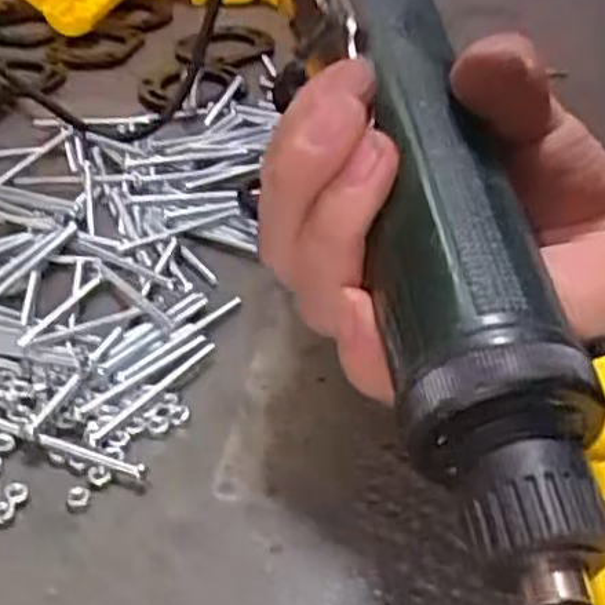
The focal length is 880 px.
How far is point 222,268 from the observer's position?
13.43 inches

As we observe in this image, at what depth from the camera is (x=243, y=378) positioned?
0.29m

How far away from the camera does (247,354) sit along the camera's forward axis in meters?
0.30

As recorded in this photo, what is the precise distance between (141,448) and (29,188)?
169 mm

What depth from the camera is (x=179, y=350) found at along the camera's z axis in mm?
298

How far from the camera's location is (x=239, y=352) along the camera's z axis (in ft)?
0.99

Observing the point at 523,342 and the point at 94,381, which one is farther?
the point at 94,381

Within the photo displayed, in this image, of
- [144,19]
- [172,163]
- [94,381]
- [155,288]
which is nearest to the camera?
[94,381]

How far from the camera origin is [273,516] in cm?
24.2

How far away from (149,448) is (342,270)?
9.2cm

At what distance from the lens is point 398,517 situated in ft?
0.78

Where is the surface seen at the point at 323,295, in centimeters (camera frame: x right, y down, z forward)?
(0.5, -0.2, 22.2)

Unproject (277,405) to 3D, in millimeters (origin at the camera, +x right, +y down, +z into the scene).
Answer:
(-8, 33, 279)

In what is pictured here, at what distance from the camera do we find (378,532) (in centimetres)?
23.5

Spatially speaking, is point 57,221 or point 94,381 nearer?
point 94,381

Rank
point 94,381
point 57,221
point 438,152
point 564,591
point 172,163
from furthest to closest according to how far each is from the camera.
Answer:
point 172,163 > point 57,221 > point 94,381 > point 438,152 > point 564,591

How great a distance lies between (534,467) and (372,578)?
2.97 inches

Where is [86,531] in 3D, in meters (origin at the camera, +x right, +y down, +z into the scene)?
(-0.060, 0.064, 0.242)

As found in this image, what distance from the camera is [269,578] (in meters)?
0.23

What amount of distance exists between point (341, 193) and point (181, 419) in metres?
0.10

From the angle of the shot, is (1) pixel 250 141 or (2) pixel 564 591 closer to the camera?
(2) pixel 564 591

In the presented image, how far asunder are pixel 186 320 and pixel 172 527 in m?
0.09
